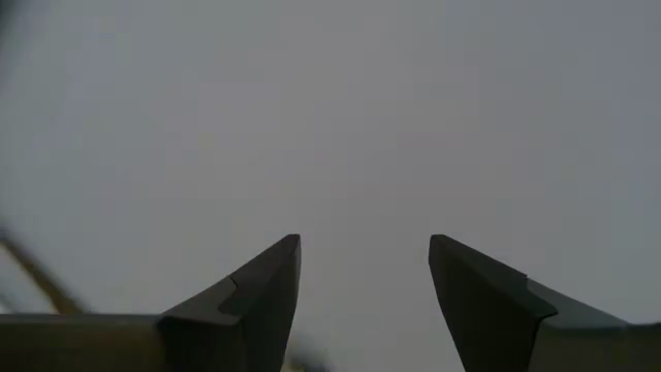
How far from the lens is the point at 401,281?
20.5 cm

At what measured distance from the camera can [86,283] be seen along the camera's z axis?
0.729 feet

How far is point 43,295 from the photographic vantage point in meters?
0.22

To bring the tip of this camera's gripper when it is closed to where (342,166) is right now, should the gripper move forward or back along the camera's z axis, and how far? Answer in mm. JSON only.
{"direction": "forward", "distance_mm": 101}

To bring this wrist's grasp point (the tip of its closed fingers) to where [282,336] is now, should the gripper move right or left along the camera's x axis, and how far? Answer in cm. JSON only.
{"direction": "left", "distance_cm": 2.3}

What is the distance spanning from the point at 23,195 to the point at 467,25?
317 millimetres

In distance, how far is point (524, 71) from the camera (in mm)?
204

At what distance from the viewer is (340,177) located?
0.21 meters

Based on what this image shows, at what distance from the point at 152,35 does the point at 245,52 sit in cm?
6.7

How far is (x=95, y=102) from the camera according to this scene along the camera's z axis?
22.6 cm

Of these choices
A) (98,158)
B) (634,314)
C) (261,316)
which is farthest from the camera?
(98,158)

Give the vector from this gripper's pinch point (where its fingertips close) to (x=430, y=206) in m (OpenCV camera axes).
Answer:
(0.049, -0.009, 0.095)

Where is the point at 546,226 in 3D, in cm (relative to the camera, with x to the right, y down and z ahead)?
(12.8, 2.3, 19.9)

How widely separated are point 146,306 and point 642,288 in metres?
0.30

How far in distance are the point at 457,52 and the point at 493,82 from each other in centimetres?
2.9

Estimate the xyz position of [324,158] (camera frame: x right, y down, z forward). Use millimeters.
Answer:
(-6, -19, 212)

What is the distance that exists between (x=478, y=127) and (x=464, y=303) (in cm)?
14.9

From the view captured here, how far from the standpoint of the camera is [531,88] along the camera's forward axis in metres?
0.20

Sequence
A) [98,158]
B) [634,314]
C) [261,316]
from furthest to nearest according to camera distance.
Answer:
1. [98,158]
2. [634,314]
3. [261,316]

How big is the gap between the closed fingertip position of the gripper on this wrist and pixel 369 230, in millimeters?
99

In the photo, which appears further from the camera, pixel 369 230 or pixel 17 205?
pixel 17 205

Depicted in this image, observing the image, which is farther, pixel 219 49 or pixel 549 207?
pixel 219 49

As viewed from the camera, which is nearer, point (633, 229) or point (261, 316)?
point (261, 316)

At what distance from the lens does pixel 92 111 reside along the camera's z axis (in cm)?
22.6

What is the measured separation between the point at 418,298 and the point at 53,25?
1.010ft

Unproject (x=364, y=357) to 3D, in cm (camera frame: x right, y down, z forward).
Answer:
(1.9, 10.3, 20.5)

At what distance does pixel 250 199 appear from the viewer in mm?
215
